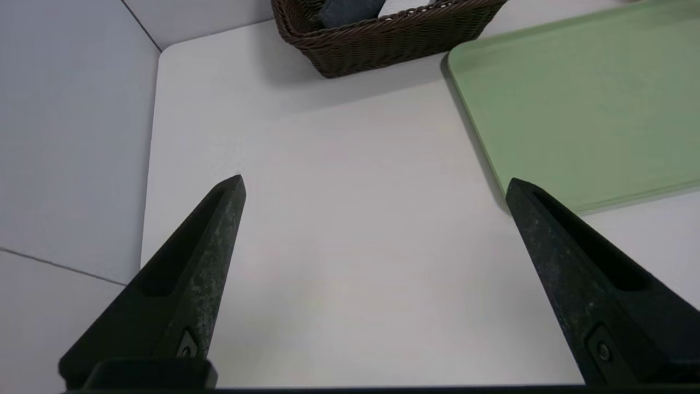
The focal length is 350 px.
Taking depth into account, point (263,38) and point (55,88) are 0.30 m apart.
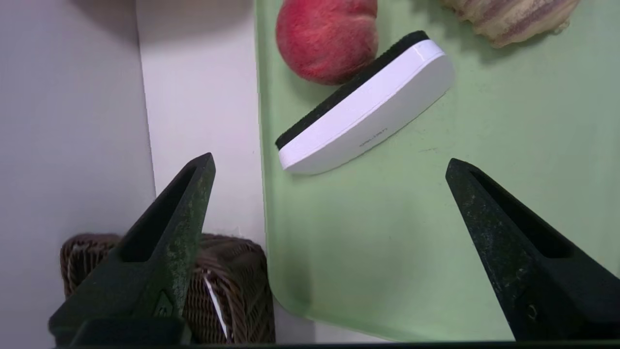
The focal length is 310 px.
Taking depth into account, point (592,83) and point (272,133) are 0.23 m apart.
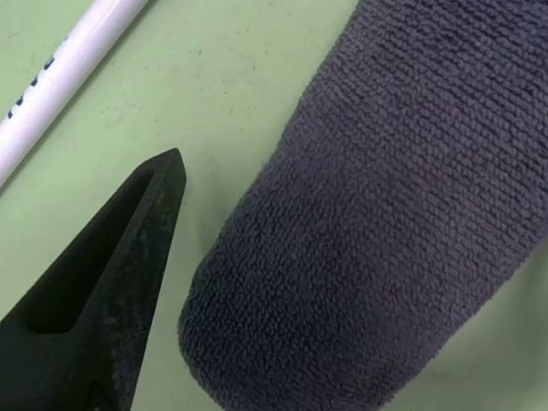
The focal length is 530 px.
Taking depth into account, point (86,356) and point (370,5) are 0.07 m apart.
